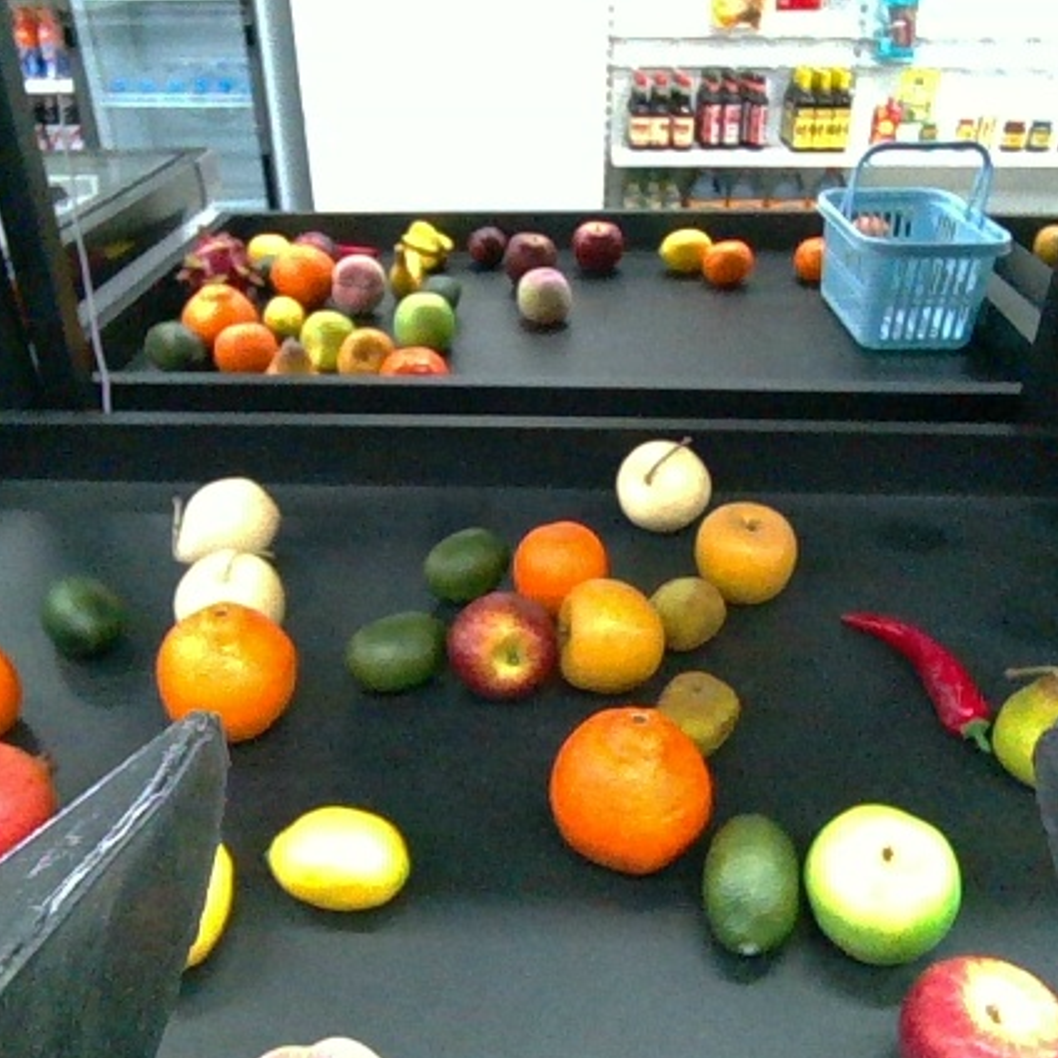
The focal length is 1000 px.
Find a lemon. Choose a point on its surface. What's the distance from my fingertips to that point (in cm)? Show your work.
Where the fingertips would meet: pixel (619, 752), depth ~ 10.0 cm
Lemon: pixel (338, 857), depth ~ 57.4 cm
Forward = object depth - fingertip depth = 57.4 - 10.0 = 47.4 cm
Right of the fingertips ~ -12.5 cm
Down from the fingertips ~ 16.8 cm
Straight-line distance = sqrt(forward**2 + right**2 + down**2) = sqrt(47.4**2 + (-12.5)**2 + 16.8**2) = 51.8 cm
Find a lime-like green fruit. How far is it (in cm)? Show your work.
Position in the image: (754, 882)
Opposite edges: (752, 814), (752, 956)
Size in the image = 956 - 814 = 142 px
Real size ~ 7.8 cm
Distance from the camera = focal length * real size / size in the image = 1000 * 7.8 / 142 = 54.9 cm
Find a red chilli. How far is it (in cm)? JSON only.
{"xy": [949, 677], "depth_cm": 73.4}
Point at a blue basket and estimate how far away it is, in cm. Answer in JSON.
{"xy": [914, 263], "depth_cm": 133.4}
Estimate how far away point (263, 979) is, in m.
0.550
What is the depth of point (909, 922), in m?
0.530
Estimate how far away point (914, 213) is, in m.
1.549
